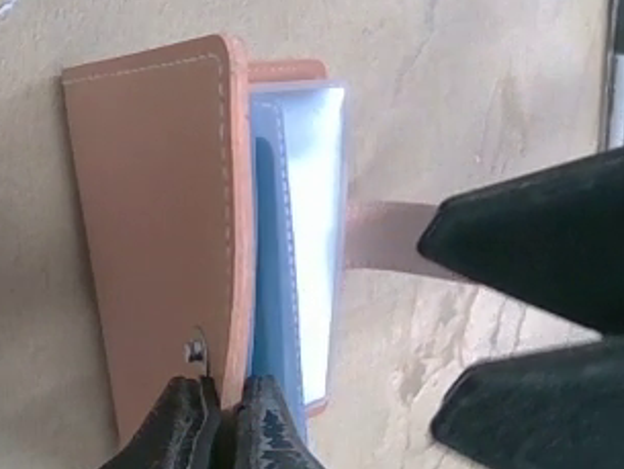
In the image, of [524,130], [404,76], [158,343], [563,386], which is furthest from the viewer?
[524,130]

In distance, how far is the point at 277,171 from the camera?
151mm

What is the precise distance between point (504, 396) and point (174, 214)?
0.064 m

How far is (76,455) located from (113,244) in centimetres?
6.1

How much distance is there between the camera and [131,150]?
0.518ft

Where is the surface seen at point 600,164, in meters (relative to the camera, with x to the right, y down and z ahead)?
(0.051, -0.012, 0.157)

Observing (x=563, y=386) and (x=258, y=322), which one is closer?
(x=563, y=386)

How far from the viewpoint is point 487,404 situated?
11.6 cm

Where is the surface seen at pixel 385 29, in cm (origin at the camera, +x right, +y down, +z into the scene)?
(2.2, -6.2, 26.9)

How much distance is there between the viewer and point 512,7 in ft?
1.060

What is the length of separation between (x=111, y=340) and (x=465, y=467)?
207mm

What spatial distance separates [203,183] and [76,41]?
0.068 metres

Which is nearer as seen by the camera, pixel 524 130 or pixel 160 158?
pixel 160 158

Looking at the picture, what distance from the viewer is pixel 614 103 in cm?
39.3

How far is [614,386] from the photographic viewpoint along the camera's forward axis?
0.112m

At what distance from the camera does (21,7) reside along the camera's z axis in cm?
17.6

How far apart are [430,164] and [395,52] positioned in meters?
0.043

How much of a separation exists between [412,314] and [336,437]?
51mm

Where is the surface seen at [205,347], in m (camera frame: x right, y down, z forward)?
(-0.018, 0.019, 0.144)

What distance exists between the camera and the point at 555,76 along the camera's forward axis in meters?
0.355

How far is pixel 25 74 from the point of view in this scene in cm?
17.9

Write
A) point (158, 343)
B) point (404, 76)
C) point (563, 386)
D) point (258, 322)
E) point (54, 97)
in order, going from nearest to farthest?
point (563, 386)
point (258, 322)
point (158, 343)
point (54, 97)
point (404, 76)
